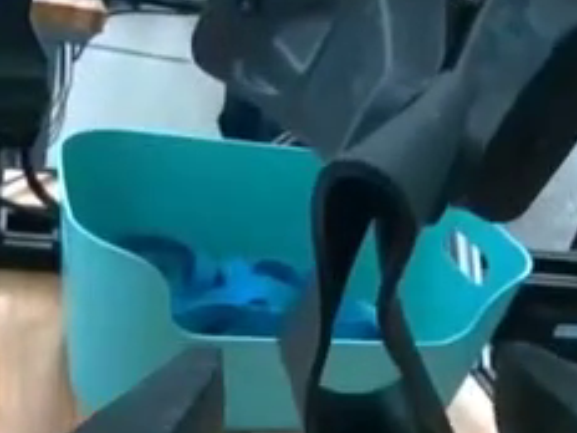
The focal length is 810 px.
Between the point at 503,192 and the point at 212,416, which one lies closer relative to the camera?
the point at 212,416

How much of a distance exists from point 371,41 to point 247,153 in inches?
18.50

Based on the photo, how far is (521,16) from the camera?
11.8 centimetres

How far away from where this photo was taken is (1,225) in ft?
1.921

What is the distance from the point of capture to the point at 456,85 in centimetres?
9.1

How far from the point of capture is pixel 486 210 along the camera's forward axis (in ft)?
0.513

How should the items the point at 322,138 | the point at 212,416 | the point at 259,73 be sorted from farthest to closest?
the point at 259,73 → the point at 322,138 → the point at 212,416

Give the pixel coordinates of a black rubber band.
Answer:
(371, 349)

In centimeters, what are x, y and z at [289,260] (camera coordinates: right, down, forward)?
(0.1, 3.3, 60.0)

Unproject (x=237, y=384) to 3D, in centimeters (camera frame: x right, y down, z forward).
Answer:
(-2.8, 9.1, 43.5)

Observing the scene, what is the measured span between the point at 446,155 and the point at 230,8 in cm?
7.4

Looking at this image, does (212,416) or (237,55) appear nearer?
(212,416)

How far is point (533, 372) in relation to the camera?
3.71 inches

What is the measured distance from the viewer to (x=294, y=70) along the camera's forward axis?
0.440 feet

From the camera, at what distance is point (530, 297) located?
71.8 cm

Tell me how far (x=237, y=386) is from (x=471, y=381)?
214 millimetres

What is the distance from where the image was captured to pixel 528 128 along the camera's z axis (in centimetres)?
14.6

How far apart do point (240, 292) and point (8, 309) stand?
154 mm

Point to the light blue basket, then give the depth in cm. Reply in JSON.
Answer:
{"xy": [118, 262], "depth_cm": 39.4}
